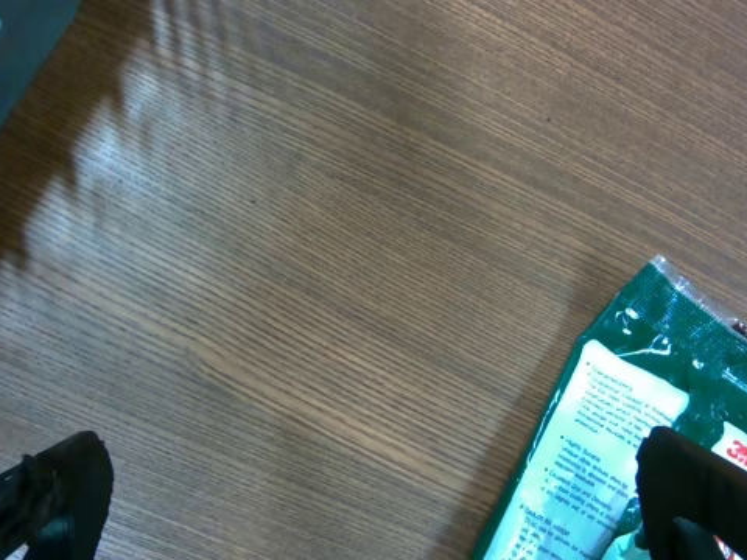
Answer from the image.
**Question:** In gripper-forward terms, how far away is the green packet at (669,366) from the tips in cm? Tell me briefly.
**Answer:** Approximately 11.7 cm.

**Question:** Check: the green packet at (669,366) lies to the left of the end effector? Reply YES or NO.
**Answer:** NO

